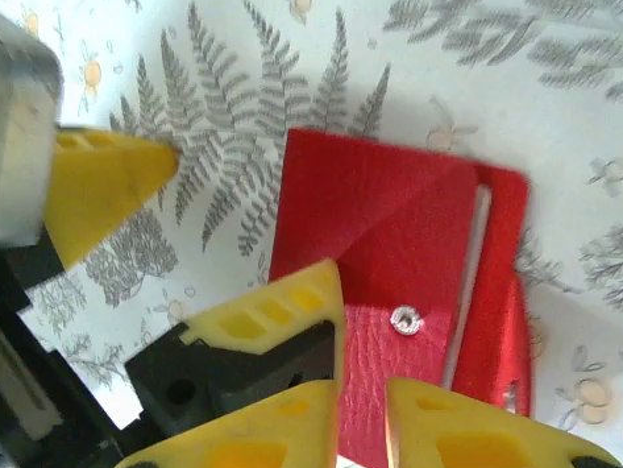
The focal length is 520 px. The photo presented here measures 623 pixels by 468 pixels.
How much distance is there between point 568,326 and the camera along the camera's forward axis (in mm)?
145

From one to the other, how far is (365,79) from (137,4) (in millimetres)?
124

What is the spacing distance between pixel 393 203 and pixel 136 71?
14.4 centimetres

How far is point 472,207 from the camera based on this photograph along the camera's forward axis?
0.150 metres

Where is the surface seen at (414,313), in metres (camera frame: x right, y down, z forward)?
(0.033, 0.025, 0.164)

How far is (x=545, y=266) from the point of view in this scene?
0.482 feet

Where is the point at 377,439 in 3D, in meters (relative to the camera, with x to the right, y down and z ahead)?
(0.023, 0.070, 0.178)

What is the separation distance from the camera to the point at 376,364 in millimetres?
174

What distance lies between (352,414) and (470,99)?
0.374 feet

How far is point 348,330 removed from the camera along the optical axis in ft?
0.584

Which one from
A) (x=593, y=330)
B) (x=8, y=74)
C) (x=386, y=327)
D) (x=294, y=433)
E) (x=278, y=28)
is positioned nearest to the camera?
(x=294, y=433)

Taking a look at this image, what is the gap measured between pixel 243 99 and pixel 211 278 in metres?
0.077

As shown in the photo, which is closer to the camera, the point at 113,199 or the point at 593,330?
the point at 593,330

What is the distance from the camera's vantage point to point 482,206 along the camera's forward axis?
150 millimetres

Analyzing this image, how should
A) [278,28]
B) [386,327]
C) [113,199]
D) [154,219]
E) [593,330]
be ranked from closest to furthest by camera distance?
[593,330] < [386,327] < [278,28] < [113,199] < [154,219]

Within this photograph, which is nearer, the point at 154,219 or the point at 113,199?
the point at 113,199

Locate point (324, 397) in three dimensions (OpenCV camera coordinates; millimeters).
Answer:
(2, 26, 83)

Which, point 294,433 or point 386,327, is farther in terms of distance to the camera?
point 386,327

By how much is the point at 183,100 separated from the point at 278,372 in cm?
14.2

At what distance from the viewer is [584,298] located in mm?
142

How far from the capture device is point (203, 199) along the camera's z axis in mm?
223

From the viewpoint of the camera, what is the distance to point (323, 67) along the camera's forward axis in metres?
0.182

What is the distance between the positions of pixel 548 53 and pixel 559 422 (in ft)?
0.358
